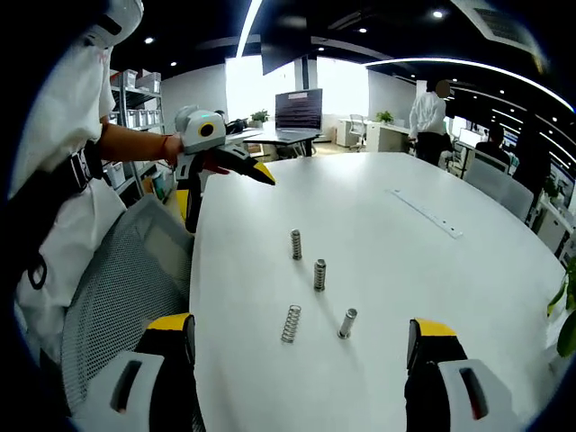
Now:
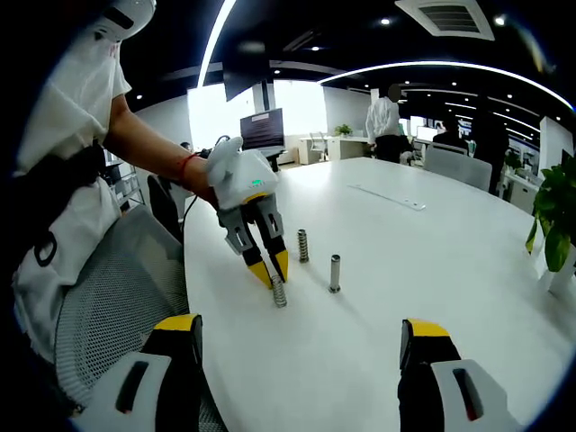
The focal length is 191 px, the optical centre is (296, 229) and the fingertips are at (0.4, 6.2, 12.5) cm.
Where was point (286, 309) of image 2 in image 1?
[292, 345]
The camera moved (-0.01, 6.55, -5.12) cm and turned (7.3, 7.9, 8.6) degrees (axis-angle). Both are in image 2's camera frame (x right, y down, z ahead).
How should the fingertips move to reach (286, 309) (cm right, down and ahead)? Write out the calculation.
Match in image 1: (292, 345)
Lens distortion: too large to triangulate
Depth by eye ≈ 23.7 cm
Right of the camera ≈ -1.3 cm
Down from the camera ≈ 10.5 cm
Offset = (right, down, depth) - fingertips = (-1.3, 10.5, 23.7) - (0.4, 6.2, 12.5) = (-1.7, 4.3, 11.2) cm
Between the fingers? no
